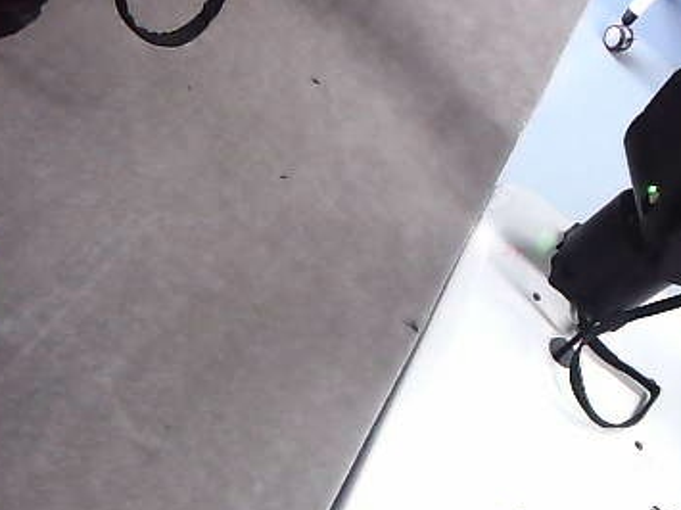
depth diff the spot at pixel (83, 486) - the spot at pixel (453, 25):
-29.3 centimetres
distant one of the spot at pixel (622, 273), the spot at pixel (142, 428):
the spot at pixel (622, 273)
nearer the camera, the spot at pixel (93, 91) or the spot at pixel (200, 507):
the spot at pixel (200, 507)
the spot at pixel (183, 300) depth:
40.6 centimetres
